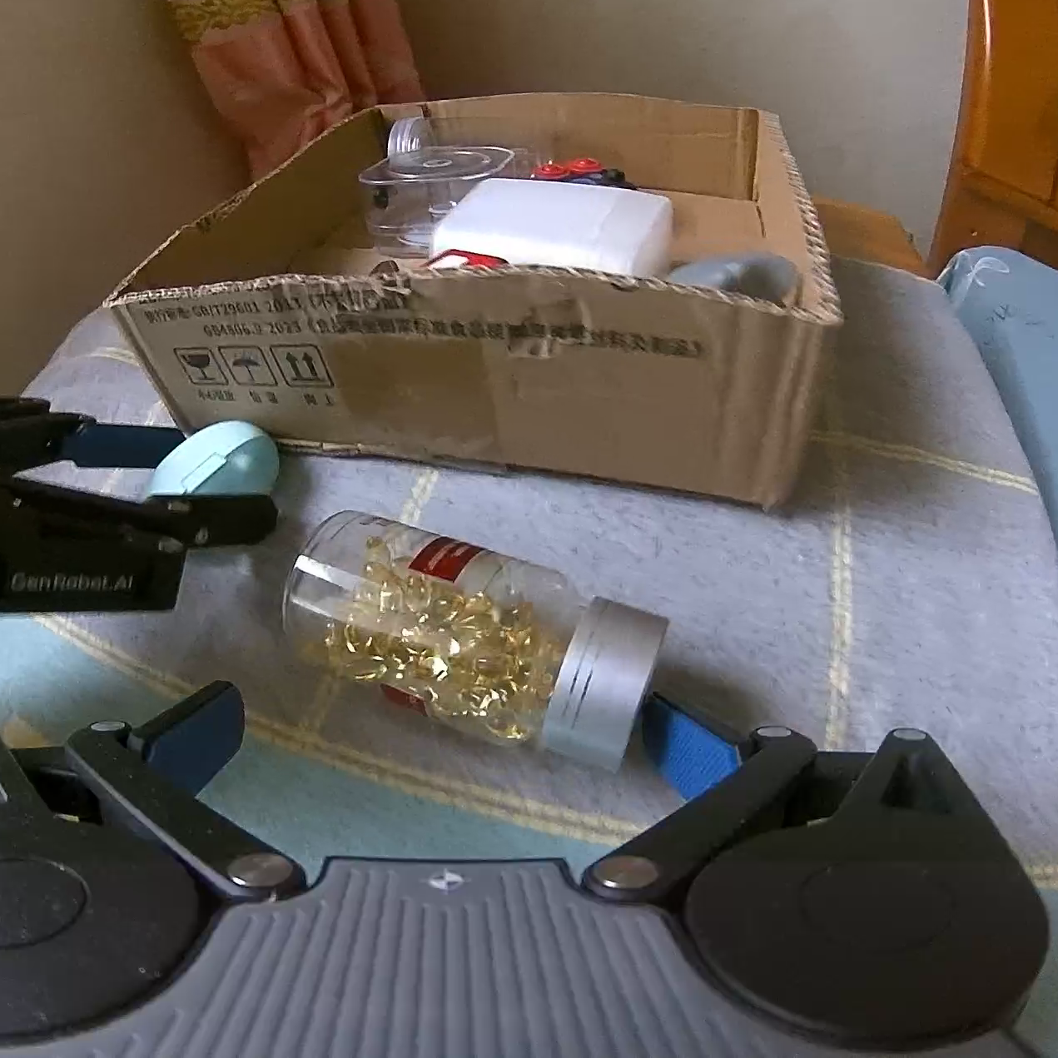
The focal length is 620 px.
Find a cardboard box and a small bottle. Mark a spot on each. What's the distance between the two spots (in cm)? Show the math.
Cardboard box: pixel (260, 315), depth ≈ 18.4 cm
Small bottle: pixel (487, 643), depth ≈ 14.2 cm
Gap across the image ≈ 12.0 cm
Depth gap = 18.4 - 14.2 = 4.2 cm
Straight-line distance = √(gap across the image² + depth gap²) = √(12.0² + 4.2²) = 12.7 cm
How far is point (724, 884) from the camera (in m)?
0.051
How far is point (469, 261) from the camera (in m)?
0.193
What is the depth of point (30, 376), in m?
0.510
